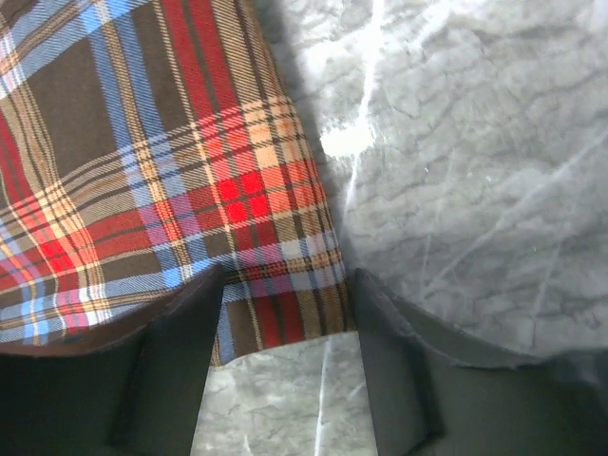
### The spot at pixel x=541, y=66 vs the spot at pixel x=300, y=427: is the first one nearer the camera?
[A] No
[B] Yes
B

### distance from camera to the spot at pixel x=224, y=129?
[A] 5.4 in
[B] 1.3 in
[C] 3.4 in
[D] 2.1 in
A

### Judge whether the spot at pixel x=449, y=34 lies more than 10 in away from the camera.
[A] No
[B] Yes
A

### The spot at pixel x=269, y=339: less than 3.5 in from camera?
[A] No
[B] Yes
A

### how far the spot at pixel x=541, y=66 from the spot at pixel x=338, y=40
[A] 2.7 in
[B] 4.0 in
A

